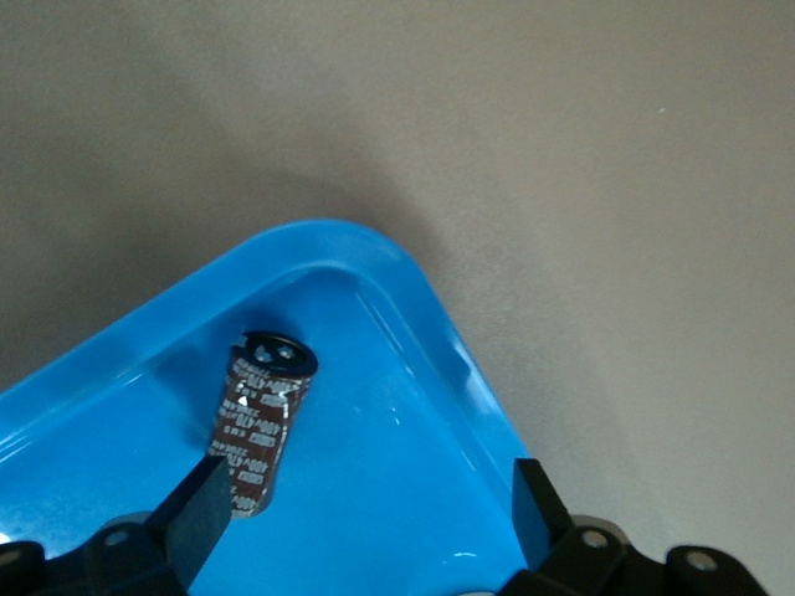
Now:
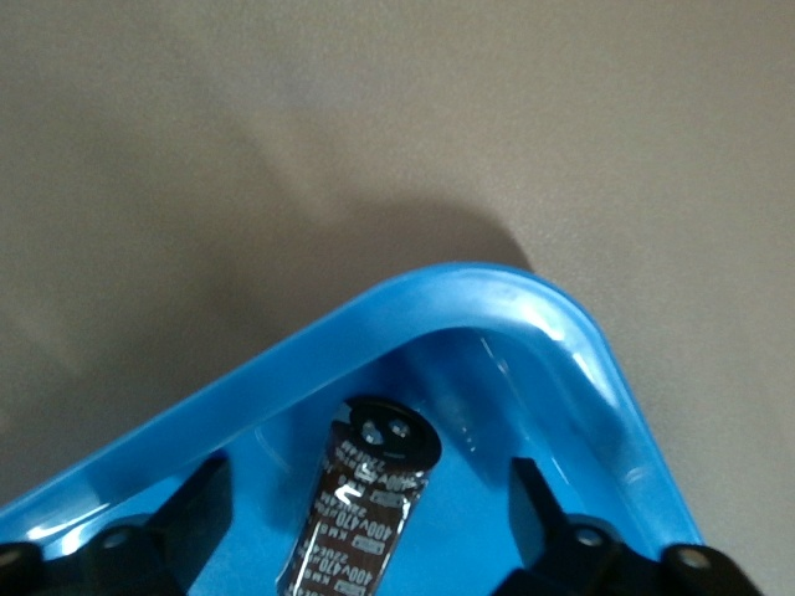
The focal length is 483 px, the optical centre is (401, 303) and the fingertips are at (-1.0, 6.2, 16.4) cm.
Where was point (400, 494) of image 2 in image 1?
[283, 396]
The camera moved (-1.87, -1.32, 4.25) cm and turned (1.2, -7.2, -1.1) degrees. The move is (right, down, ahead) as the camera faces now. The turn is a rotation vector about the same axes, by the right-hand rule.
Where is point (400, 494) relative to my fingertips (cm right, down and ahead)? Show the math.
Match in image 1: (283, 396)
Lens distortion: small
Corrected for the turn = (283, 396) rotated by (-1.2, 7.2, 1.1) degrees = (344, 403)
Disparity in y = 403 - 494 = -91 px
Pixels from centre = 403 - 303 = 100 px
Depth = (focal length * move down - pixels from centre * move ahead) / disparity = (483 * (-1.32) - 100 * 4.25) / (-91) = (-637.56 - 425) / (-91) = -1062.56 / (-91) = 11.7 cm
Right of the camera = (x - centre x) * depth / focal length = (400 - 401) * 11.7 / 483 = 0.0 cm
Down from the camera = (y - centre y) * depth / focal length = (494 - 303) * 11.7 / 483 = 4.6 cm
Offset = (right, down, depth) - fingertips = (0.0, 4.6, 11.7) - (-1.0, 6.2, 16.4) = (1.0, -1.6, -4.7) cm
Between the fingers? no
